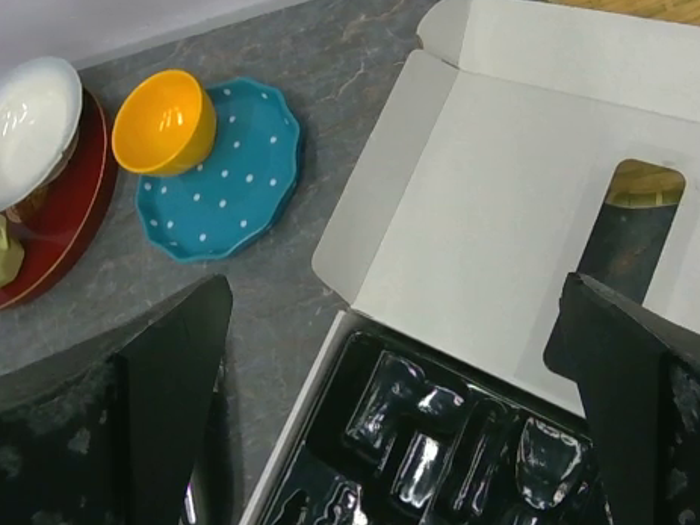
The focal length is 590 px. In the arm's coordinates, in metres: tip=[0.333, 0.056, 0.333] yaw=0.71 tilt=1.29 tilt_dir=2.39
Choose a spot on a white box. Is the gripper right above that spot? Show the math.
White box: pixel (457, 233)
Where the gripper would land: (553, 389)
Offset right in the image ≈ -0.055 m
Offset up in the image ≈ 0.109 m
Image right, in the arm's axes = (cos(yaw), sin(yaw)) = (cos(0.71), sin(0.71)) = (0.758, 0.652)
Image up, in the arm's axes = (-sin(yaw), cos(yaw)) = (-0.652, 0.758)
Move = offset right × image right + offset up × image up = -0.055 × (0.758, 0.652) + 0.109 × (-0.652, 0.758) = (-0.113, 0.047) m
New position = tip + move = (0.333, 0.056) + (-0.113, 0.047) = (0.220, 0.103) m
Distance to move = √((-0.113)² + 0.047²) = 0.122 m
Lined up (within 0.02 m)? 0.122 ≥ 0.02, so no
